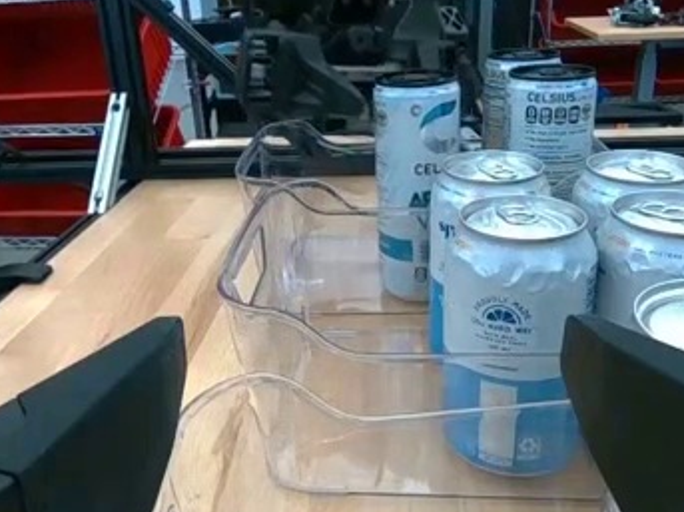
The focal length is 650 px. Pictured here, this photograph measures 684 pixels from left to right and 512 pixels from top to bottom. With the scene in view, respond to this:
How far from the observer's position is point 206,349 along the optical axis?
429mm

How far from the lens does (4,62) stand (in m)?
1.907

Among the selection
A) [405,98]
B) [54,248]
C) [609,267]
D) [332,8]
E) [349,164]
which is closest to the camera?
[609,267]

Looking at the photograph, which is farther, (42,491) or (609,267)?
(609,267)

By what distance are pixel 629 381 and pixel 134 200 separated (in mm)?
680

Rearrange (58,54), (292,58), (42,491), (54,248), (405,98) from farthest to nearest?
(58,54) → (54,248) → (292,58) → (405,98) → (42,491)

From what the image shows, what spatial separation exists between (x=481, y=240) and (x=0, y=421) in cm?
23.0

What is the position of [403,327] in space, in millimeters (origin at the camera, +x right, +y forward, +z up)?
(41, 445, -48)

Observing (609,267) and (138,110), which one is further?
(138,110)

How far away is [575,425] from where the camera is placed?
28.9 centimetres

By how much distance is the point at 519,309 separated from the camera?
268 mm

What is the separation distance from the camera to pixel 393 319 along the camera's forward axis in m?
0.454

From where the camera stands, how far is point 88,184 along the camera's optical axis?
2.621ft

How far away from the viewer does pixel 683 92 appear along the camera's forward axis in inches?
120.94

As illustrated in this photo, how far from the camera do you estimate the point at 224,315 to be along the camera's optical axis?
0.470m

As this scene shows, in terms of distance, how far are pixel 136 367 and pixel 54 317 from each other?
0.437 meters

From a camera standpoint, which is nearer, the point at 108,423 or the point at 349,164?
the point at 108,423

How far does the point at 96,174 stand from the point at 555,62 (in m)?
0.507

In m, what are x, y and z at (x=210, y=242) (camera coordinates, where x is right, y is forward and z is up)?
(-0.122, 0.592, 0.013)

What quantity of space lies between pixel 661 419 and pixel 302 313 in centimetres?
39.1

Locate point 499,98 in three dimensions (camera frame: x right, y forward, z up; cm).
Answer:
(10.7, 44.0, 10.8)

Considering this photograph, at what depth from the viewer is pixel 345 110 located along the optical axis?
0.435 metres

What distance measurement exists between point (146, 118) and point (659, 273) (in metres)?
0.653
